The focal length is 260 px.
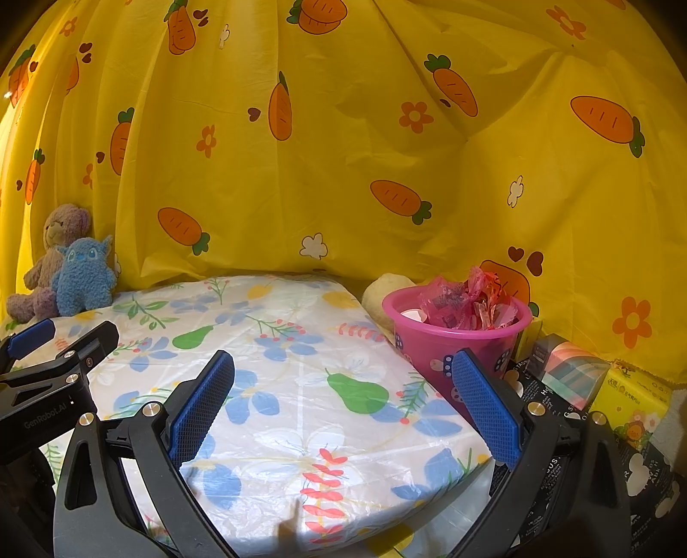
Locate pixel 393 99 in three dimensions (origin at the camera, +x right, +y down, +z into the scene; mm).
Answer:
(125, -432, 515)

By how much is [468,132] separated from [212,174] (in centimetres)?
63.9

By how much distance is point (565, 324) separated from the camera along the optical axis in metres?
0.373

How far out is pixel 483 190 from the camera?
0.553 meters

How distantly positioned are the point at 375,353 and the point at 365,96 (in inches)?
22.67

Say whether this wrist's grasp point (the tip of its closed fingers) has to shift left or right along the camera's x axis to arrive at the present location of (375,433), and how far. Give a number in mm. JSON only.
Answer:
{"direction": "right", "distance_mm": 34}

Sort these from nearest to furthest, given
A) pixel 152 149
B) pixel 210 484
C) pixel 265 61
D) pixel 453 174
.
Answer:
pixel 210 484 < pixel 265 61 < pixel 152 149 < pixel 453 174

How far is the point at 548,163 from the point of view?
0.354 meters

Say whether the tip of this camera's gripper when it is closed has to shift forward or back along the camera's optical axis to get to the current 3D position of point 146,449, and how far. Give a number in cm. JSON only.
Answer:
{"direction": "back", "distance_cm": 8.3}

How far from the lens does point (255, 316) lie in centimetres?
48.2

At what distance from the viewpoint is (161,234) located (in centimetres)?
56.0

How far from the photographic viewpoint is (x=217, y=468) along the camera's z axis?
0.179m

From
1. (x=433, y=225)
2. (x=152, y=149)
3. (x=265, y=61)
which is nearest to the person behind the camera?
(x=265, y=61)

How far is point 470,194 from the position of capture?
23.45 inches

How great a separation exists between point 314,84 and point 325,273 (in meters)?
0.492

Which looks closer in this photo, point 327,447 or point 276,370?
point 327,447

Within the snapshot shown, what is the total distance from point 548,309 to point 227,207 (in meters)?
0.728

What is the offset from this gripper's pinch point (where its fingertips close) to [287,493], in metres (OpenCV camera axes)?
(-0.046, 0.141, 0.037)

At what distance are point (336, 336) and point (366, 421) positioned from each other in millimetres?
185

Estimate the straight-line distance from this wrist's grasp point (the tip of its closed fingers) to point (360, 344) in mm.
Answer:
282

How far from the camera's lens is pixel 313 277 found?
66.5 cm

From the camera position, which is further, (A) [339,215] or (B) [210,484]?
(A) [339,215]

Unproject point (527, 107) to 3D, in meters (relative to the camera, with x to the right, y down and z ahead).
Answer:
(0.383, -0.357, 0.353)

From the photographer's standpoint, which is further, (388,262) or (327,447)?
(388,262)

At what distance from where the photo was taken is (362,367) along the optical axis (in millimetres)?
349

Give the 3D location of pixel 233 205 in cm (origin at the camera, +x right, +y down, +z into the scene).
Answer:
(-24.2, -16.9, 54.4)

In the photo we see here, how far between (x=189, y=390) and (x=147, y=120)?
657 millimetres
